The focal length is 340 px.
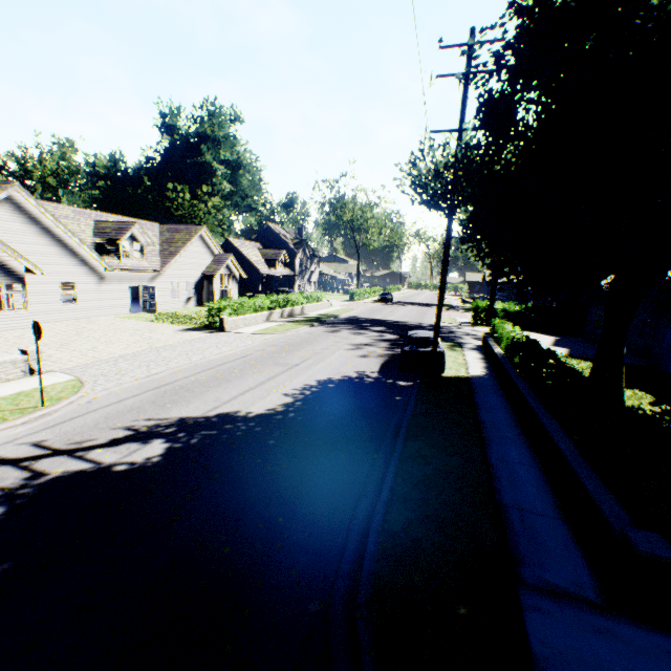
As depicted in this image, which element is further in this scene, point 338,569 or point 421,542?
point 421,542

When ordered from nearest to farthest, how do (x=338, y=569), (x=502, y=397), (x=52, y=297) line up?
(x=338, y=569) < (x=502, y=397) < (x=52, y=297)

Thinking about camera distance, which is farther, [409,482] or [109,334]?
[109,334]

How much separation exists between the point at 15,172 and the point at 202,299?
55.3 meters

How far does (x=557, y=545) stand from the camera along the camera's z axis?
210 inches

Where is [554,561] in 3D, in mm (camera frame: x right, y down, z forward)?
(3271, 3380, 5020)

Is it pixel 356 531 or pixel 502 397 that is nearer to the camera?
pixel 356 531

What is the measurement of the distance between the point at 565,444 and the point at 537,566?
323cm

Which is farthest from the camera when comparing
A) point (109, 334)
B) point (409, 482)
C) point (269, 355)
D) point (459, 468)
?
point (109, 334)

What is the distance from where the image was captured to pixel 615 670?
3625 mm

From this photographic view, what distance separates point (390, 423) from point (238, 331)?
14.2 metres

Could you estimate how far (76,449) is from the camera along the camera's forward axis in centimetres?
732

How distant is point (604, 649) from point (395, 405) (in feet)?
24.3

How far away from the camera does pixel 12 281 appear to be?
17828 mm

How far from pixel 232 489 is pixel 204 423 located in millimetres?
2992

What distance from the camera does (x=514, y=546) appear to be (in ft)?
17.2

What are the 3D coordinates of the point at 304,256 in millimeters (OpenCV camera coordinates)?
(-5174, -13242, 56125)

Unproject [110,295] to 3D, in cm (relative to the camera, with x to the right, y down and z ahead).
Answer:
(-1634, -293, 2438)

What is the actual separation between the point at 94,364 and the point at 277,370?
708 centimetres

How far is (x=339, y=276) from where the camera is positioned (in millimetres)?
76250

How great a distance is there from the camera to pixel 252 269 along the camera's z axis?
4469 centimetres

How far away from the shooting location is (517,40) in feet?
22.1

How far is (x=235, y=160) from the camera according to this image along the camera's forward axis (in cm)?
7488
